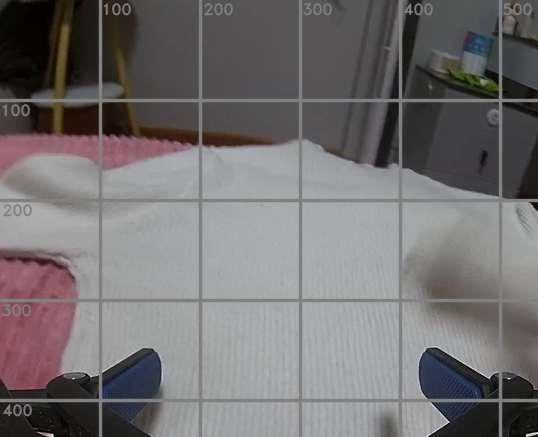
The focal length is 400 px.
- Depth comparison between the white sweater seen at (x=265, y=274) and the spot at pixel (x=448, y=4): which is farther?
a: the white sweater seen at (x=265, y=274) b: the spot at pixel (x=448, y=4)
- b: the spot at pixel (x=448, y=4)
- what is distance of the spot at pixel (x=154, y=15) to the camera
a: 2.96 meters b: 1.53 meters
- b: 1.53 meters
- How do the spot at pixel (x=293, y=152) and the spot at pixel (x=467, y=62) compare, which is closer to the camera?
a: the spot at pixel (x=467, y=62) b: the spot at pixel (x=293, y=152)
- b: the spot at pixel (x=293, y=152)
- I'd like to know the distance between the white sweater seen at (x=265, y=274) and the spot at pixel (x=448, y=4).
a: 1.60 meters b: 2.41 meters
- a: 1.60 meters
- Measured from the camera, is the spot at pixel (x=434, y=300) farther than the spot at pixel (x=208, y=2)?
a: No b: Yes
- a: No
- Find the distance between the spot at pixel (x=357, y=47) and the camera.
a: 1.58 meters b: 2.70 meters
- a: 1.58 meters
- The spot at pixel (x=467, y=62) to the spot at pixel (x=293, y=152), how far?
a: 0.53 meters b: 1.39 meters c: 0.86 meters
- b: 1.39 meters
